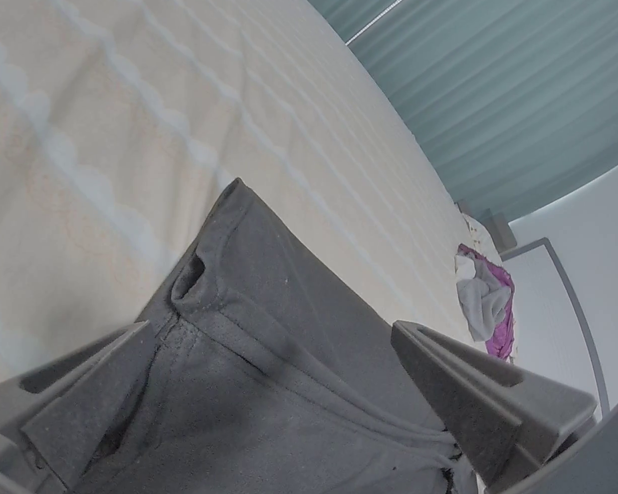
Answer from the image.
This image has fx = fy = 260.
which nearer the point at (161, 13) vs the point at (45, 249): the point at (45, 249)
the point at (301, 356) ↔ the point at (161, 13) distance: 32.5 centimeters
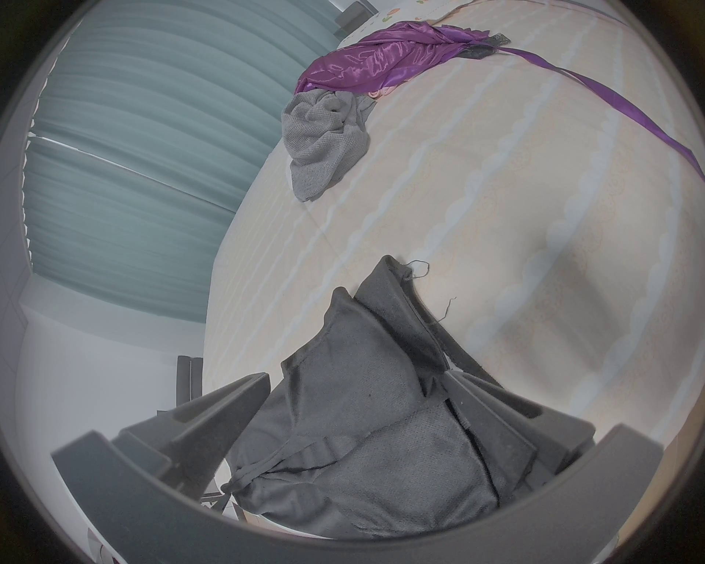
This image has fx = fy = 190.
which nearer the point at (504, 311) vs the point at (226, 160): the point at (504, 311)
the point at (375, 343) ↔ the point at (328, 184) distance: 26.0 centimeters
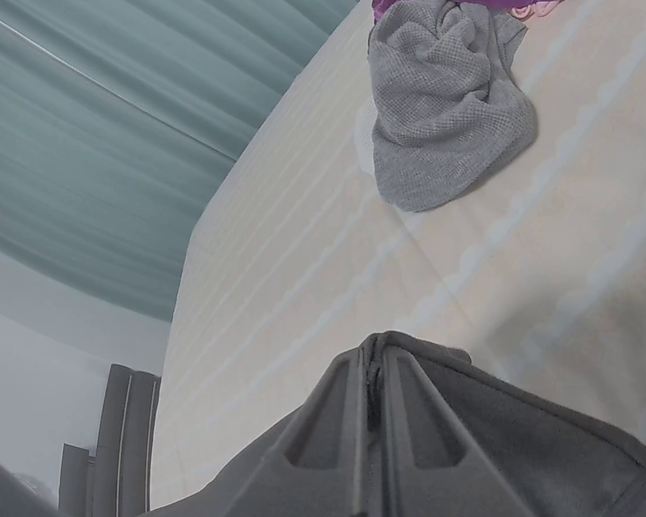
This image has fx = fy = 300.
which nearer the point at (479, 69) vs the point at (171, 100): the point at (479, 69)
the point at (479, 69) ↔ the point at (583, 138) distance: 9.4 centimeters
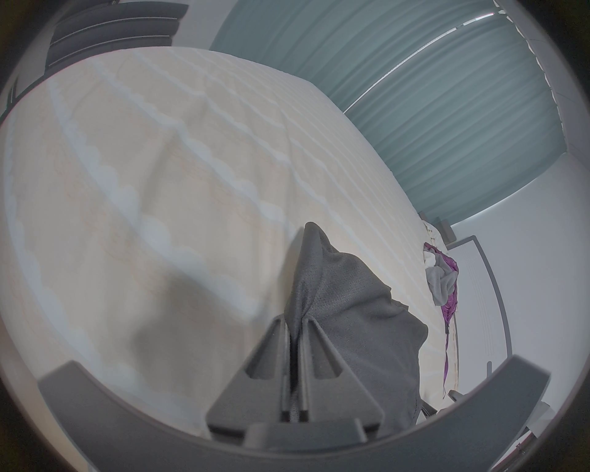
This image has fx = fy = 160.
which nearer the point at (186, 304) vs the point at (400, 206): the point at (186, 304)
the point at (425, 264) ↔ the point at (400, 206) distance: 26.9 centimeters
